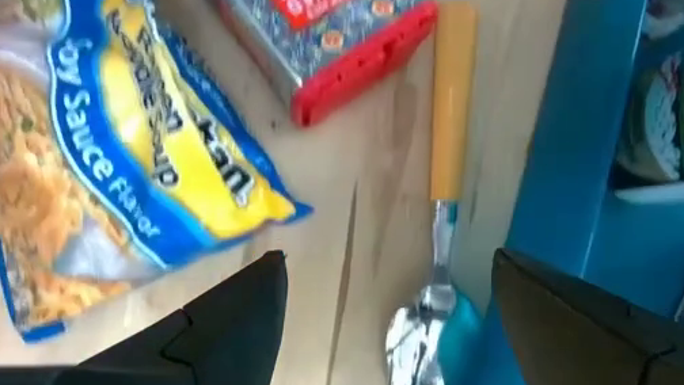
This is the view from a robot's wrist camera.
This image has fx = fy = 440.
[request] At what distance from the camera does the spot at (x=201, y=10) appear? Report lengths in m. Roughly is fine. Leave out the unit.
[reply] 0.20
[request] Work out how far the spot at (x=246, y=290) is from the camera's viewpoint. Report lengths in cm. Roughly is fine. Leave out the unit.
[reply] 8
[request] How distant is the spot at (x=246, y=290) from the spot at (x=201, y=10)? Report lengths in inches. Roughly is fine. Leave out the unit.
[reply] 6
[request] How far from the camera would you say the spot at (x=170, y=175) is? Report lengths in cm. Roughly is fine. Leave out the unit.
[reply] 15
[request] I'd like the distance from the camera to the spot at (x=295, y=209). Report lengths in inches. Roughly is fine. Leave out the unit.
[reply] 7
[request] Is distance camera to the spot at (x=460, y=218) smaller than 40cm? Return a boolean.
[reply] True
